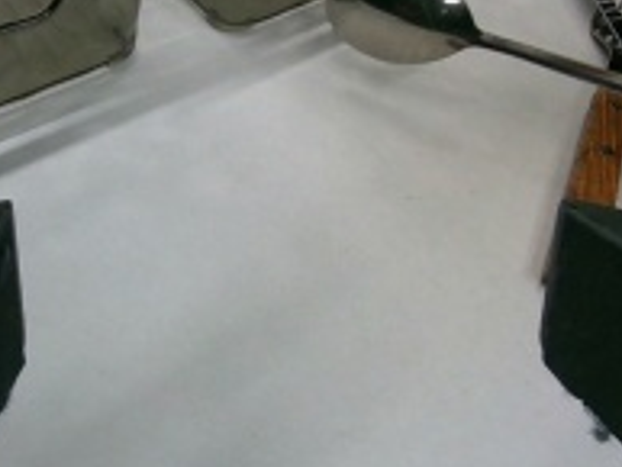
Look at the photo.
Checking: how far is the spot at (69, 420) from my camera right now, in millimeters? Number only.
162
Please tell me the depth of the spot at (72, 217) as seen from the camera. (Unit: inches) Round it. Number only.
8
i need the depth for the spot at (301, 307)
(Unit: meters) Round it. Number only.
0.20
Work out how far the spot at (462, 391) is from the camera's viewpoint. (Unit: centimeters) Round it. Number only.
20
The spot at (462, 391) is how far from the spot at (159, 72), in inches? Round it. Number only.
6
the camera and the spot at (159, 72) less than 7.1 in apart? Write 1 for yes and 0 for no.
0
